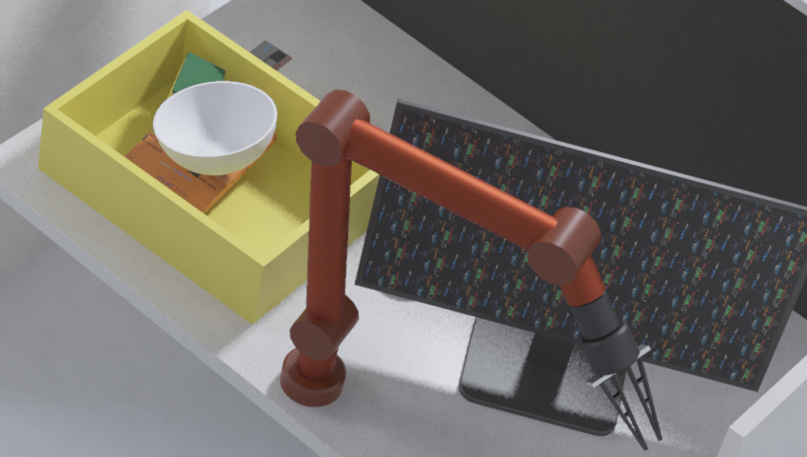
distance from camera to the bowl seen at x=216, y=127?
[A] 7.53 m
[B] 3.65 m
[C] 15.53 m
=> [B]
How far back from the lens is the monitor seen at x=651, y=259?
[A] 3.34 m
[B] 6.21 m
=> [A]
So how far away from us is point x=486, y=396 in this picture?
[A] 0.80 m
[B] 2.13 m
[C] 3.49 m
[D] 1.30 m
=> [C]
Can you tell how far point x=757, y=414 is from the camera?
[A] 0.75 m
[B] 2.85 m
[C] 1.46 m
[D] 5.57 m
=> [B]
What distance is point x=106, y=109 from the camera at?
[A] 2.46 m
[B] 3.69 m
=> [B]
